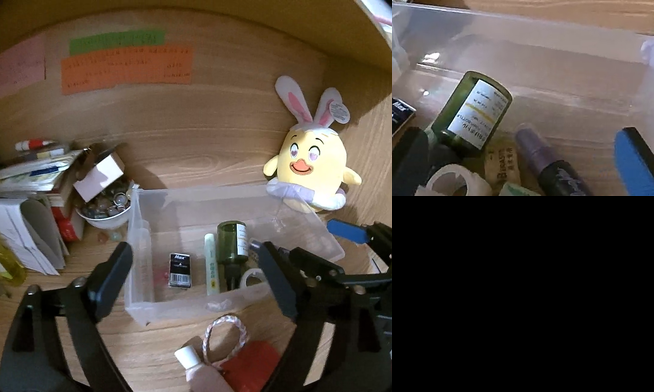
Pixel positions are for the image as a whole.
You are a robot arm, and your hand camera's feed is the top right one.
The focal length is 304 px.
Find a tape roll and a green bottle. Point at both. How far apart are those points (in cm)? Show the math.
Tape roll: at (459, 184), depth ≈ 18.1 cm
Green bottle: at (471, 113), depth ≈ 20.0 cm
Gap in the image plane ≈ 4.5 cm
Depth gap = 20.0 − 18.1 = 1.9 cm
Straight-line distance = √(gap in the image plane² + depth gap²) = √(4.5² + 1.9²) = 4.9 cm
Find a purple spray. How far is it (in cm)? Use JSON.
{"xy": [564, 182], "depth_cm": 17.6}
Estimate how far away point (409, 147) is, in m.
0.09
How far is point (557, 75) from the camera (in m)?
0.27
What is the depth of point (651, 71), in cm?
21.4
